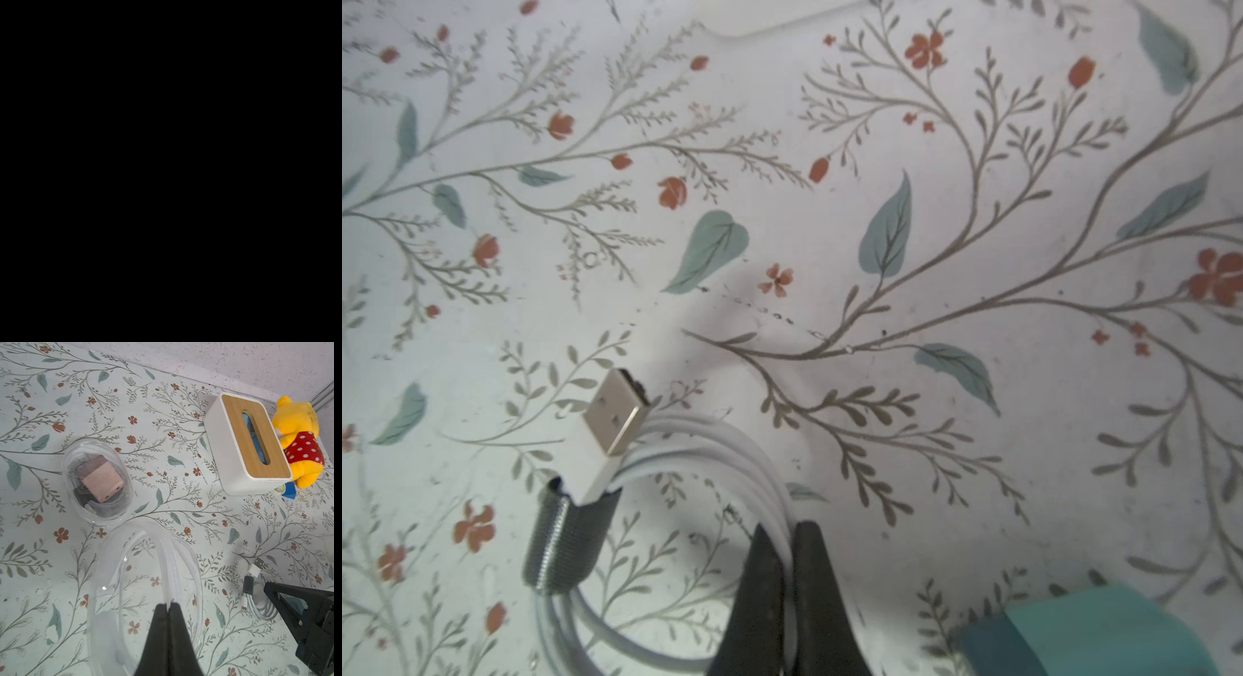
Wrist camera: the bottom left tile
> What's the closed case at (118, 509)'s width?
3.2 in
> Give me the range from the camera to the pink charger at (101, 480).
9.4 in
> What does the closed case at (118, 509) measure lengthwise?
5.0 in
